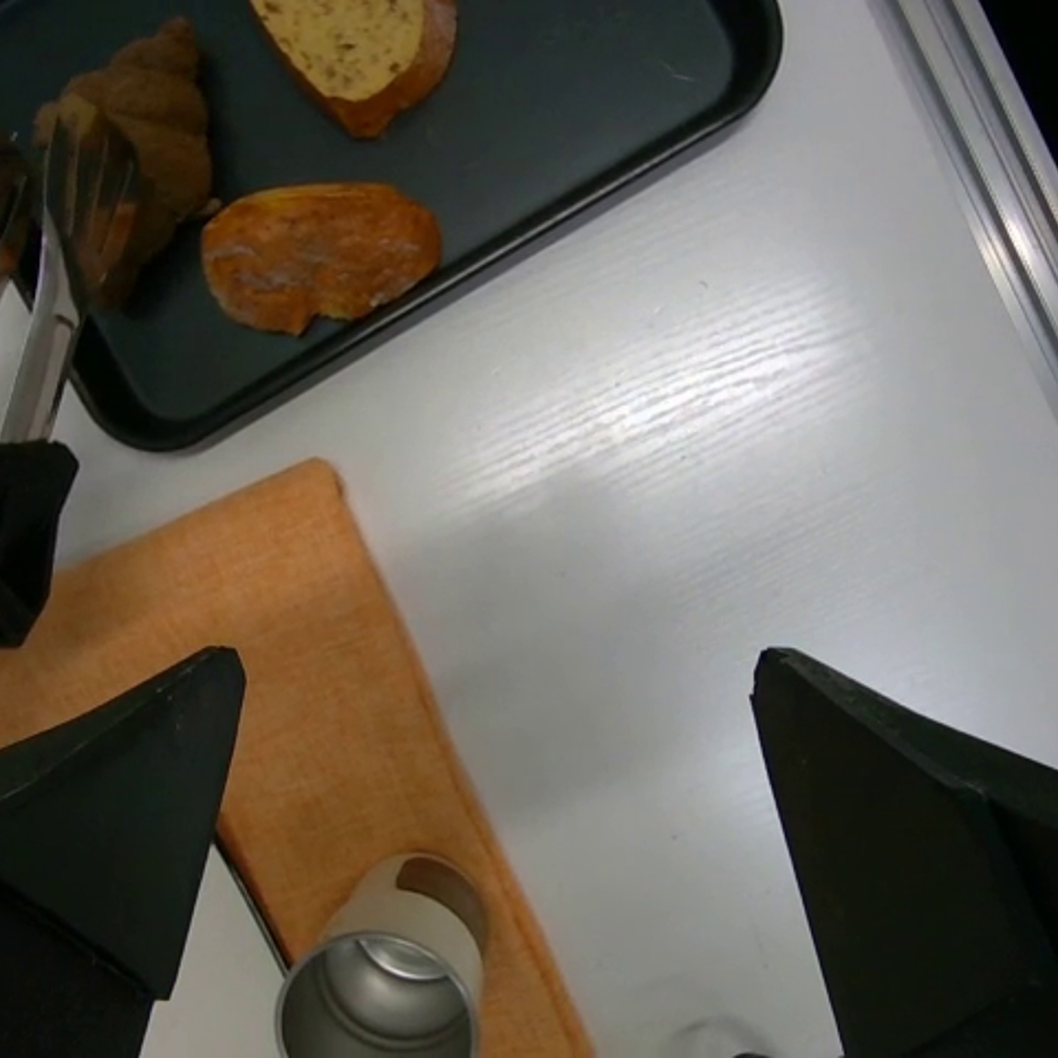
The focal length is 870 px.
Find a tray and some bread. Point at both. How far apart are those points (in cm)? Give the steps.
Tray: pixel (569, 98), depth ≈ 38.3 cm
Bread: pixel (289, 254), depth ≈ 36.7 cm
Gap in the image plane ≈ 14.2 cm
Depth gap = 38.3 - 36.7 = 1.6 cm
Distance = √(gap in the image plane² + depth gap²) = √(14.2² + 1.6²) = 14.3 cm
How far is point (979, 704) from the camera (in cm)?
38.8
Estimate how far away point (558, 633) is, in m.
0.397
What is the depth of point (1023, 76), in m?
0.373
